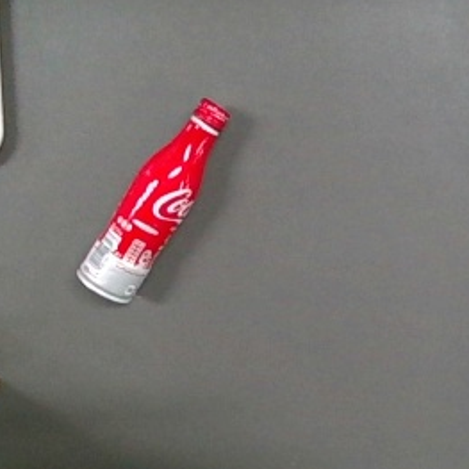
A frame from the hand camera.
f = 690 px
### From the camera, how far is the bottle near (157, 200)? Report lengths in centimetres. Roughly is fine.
Its depth is about 56 centimetres.

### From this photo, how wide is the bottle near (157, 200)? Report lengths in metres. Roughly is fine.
Looks like 0.05 metres.

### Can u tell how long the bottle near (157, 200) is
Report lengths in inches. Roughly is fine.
7 inches end to end.

